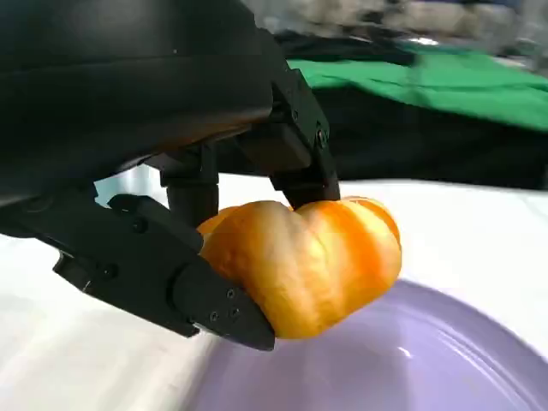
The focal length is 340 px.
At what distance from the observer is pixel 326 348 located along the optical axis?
22.2 cm

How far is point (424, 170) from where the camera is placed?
62.0 cm

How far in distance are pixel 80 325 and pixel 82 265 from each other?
188mm

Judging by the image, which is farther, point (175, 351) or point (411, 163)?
point (411, 163)

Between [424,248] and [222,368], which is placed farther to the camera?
[424,248]

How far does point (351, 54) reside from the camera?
85.5 centimetres

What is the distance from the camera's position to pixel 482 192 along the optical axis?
45.6 centimetres

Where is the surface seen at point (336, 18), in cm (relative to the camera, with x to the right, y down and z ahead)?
(20.0, -65.1, 115.0)

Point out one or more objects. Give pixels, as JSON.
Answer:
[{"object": "bread", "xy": [308, 261]}]

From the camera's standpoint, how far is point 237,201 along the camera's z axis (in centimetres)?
39.0

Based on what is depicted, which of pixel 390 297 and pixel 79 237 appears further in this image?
pixel 390 297

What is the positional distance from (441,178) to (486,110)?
134 millimetres

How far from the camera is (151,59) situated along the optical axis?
6.2 cm

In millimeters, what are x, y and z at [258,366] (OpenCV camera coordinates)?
(-13, 99, 208)

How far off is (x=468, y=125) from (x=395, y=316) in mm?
471

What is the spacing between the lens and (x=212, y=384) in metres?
0.196

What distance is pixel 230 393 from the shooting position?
192mm

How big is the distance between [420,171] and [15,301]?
606 millimetres
